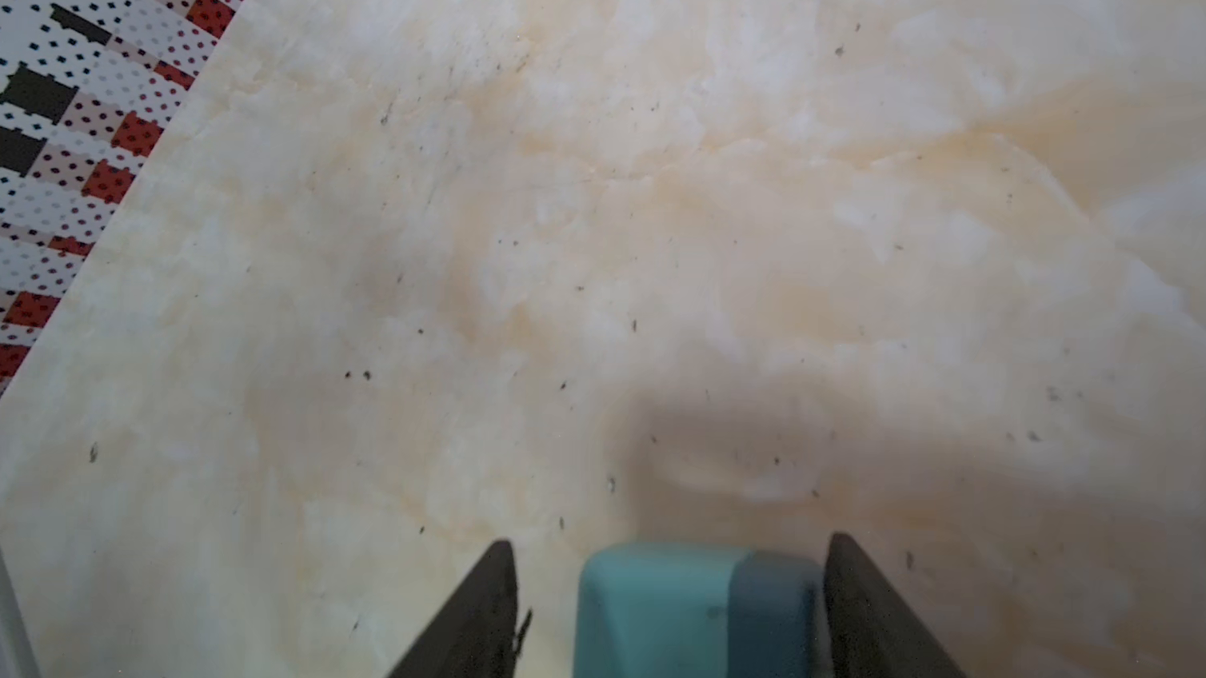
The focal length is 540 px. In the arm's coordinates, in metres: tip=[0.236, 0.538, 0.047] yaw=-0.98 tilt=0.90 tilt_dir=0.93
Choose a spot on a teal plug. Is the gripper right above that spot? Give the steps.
Teal plug: at (683, 645)
Spot straight below the gripper: (671, 569)
Gap right in the picture ≈ 0.002 m
Gap up in the picture ≈ -0.012 m
Picture right, in the arm's axes = (cos(yaw), sin(yaw)) = (cos(-0.98), sin(-0.98)) = (0.557, -0.830)
Picture up, in the arm's axes = (-sin(yaw), cos(yaw)) = (0.830, 0.557)
Move = gap right × picture right + gap up × picture up = 0.002 × (0.557, -0.830) + (-0.012) × (0.830, 0.557) = (-0.009, -0.008) m
Goal = tip + move = (0.236, 0.538) + (-0.009, -0.008) = (0.227, 0.530) m
Length of the move = √((-0.009)² + (-0.008)²) = 0.012 m
Lined up (within 0.02 m)? 0.012 < 0.02, so yes
